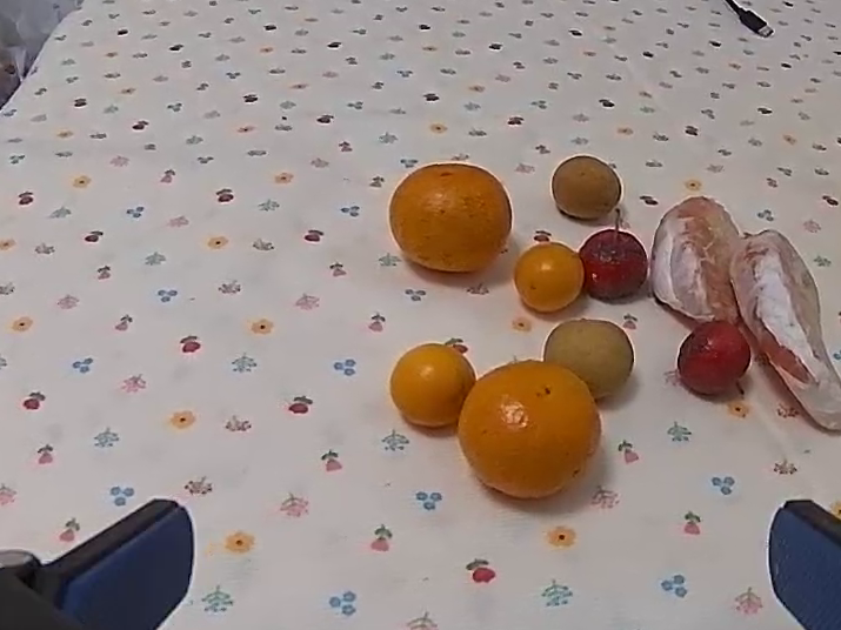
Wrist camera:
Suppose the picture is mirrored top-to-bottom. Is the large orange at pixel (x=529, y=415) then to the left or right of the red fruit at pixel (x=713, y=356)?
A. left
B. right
A.
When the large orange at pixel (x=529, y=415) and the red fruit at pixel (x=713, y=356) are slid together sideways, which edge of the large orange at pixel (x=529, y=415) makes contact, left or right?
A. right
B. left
A.
